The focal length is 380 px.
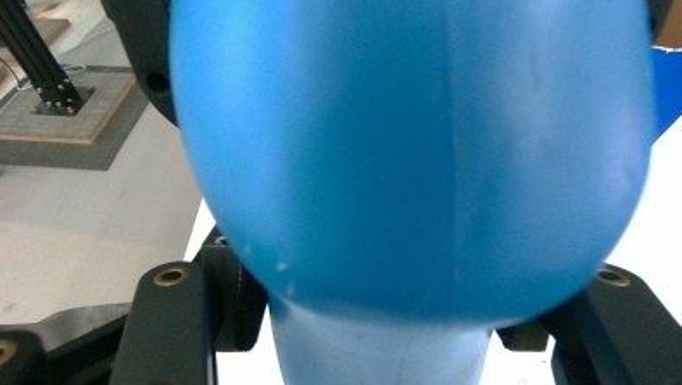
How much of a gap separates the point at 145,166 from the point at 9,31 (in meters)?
0.594

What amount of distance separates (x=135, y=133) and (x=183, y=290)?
4.948 ft

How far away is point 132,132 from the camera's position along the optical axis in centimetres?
136.4

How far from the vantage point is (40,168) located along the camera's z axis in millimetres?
1246

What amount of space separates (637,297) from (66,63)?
206.5 cm

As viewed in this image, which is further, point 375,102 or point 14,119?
point 14,119

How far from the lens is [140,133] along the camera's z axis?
136.6 cm

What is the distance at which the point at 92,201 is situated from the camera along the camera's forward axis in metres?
1.167

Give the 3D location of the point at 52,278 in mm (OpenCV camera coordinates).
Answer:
(-796, 238, 1009)

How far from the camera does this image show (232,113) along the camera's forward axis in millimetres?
48

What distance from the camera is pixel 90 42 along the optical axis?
1.715 metres

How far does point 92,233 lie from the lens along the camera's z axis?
1096 mm

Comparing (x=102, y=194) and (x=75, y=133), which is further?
(x=75, y=133)

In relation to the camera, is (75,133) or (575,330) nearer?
(575,330)

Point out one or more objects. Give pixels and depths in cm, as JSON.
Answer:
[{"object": "bottle", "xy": [415, 144], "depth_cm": 4.5}]

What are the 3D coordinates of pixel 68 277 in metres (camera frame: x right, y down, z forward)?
(-0.754, 0.234, 1.013)

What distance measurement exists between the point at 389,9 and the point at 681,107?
35.6 cm

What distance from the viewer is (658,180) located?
15.20 inches
